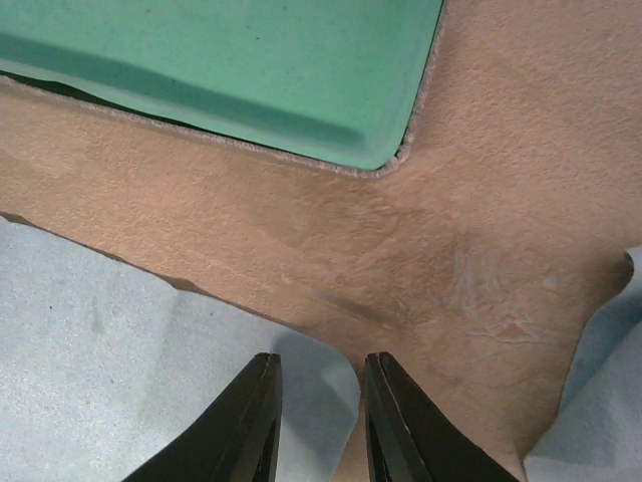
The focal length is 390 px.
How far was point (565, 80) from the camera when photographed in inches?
3.46

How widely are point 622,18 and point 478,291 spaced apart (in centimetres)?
6.8

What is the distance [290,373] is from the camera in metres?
0.10

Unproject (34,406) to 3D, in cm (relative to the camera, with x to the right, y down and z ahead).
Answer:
(-7.8, 4.5, 10.5)

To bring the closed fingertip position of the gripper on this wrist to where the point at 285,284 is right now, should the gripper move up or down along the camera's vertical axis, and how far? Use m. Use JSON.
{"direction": "up", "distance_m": 0.022}

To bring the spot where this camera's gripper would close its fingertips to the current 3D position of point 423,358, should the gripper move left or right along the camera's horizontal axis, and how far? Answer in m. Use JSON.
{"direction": "right", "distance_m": 0.024}

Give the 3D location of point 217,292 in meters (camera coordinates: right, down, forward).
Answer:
(-0.026, 0.013, 0.099)

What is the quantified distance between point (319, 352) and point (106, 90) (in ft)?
0.26

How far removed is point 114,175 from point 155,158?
0.039 feet

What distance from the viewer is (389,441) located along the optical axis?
70mm

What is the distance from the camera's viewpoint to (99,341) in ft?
0.34

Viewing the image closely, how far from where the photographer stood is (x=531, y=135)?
8.9 centimetres

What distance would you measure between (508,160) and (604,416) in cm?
5.8

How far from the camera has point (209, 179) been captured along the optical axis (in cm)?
9.7

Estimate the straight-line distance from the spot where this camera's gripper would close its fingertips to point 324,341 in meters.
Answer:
0.008

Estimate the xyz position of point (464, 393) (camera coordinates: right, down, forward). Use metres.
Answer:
(0.035, 0.037, 0.095)

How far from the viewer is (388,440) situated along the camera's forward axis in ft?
0.23

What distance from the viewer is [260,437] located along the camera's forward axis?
68 mm

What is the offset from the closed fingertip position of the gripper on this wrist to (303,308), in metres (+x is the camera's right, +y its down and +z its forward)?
(-0.005, -0.016, 0.001)

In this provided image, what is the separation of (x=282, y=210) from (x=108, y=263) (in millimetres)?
48

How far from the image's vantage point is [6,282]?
10.4cm
